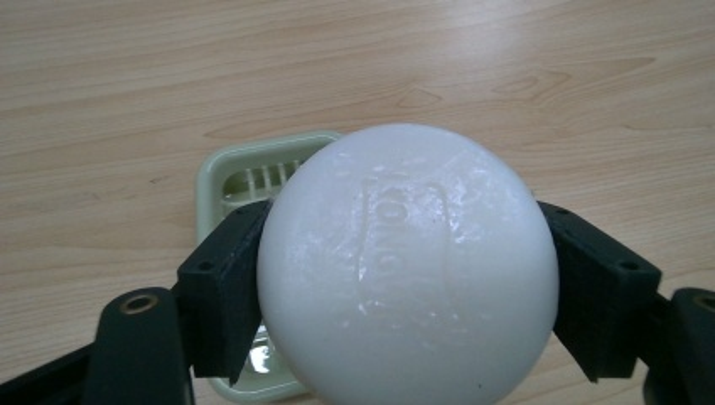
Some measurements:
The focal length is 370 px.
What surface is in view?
It is a light surface with a wood-grain pattern.
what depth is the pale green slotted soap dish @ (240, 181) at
19.9 cm
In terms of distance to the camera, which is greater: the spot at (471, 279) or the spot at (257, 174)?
the spot at (257, 174)
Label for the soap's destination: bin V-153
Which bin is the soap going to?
V-153
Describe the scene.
A black two-fingered gripper holds a smooth, round white object with raised markings, which looks like a bar of soap. Behind it, a pale green slotted dish sits on a light wood-grain surface.
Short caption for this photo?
Gripper holding a round white object
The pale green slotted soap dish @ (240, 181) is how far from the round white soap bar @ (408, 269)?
15.2 cm
